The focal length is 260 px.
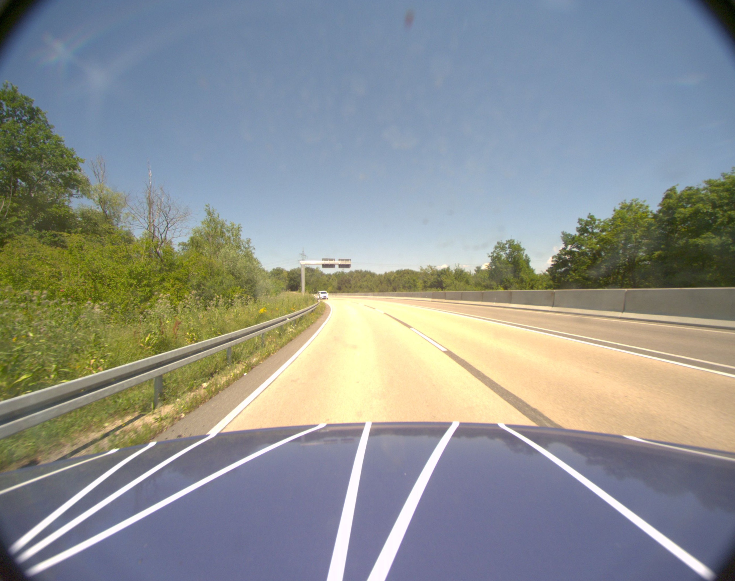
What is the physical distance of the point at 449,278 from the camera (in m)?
45.7

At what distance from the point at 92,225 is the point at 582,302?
103ft

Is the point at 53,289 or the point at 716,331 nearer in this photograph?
the point at 716,331

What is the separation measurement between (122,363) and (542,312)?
55.4 feet

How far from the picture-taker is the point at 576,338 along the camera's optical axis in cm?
750

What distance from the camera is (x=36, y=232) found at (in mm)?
14481

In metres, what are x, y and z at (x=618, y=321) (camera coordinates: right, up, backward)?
(9.67, -1.09, -10.01)

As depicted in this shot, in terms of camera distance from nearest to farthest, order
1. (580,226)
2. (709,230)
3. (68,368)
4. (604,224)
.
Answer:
(68,368) < (709,230) < (604,224) < (580,226)

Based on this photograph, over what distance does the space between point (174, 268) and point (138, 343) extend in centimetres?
1521

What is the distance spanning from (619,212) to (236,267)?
32.4 m

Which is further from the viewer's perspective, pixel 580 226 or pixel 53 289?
pixel 580 226

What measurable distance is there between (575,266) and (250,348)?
2627 centimetres

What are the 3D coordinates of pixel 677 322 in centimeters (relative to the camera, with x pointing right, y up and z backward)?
(987, -93, -827)

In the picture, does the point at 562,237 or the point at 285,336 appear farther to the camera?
the point at 562,237

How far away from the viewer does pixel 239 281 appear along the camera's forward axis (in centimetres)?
2361

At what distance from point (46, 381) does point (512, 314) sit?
16.4 meters

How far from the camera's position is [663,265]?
1649 cm

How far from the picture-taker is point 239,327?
10.2 metres

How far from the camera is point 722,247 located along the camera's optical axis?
12.0m

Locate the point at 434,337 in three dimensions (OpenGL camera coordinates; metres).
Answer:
(2.22, -1.50, -8.73)

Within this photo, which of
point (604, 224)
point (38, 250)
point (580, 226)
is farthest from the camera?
point (580, 226)

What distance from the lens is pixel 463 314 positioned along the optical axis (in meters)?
15.3

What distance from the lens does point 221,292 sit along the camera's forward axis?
19.8 m
